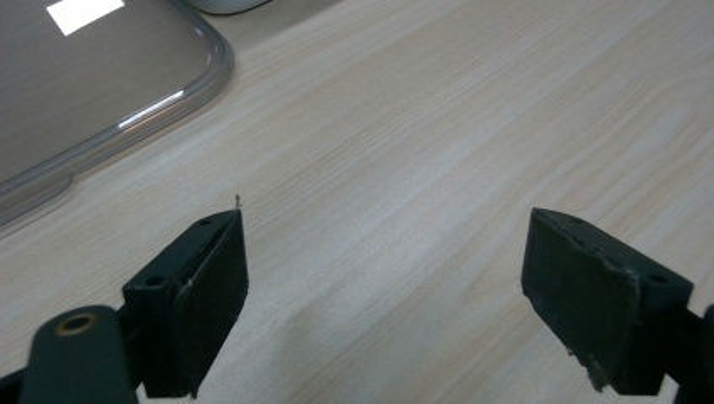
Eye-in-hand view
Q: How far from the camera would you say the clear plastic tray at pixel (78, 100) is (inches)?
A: 7 in.
